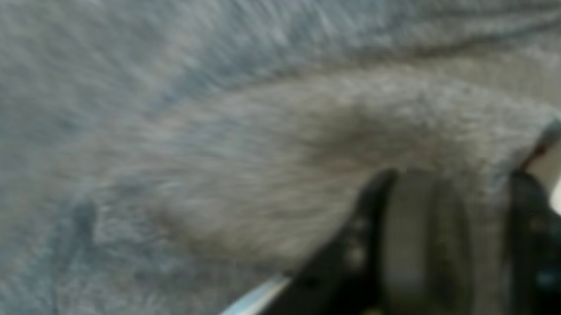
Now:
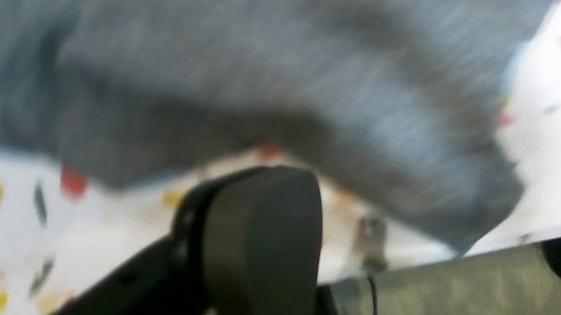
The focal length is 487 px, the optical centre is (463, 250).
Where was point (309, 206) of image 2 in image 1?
on the gripper
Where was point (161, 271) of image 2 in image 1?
on the gripper
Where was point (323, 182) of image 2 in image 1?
out of view
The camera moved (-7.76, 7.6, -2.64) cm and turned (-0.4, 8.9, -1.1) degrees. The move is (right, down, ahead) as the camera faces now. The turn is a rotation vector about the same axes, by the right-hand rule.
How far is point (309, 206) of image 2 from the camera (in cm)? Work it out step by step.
Same point in image 1: it moves with the camera, so can't triangulate
Estimated depth: about 9.4 cm
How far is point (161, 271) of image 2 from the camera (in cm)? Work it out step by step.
Same point in image 1: it moves with the camera, so can't triangulate
Estimated depth: about 6.9 cm
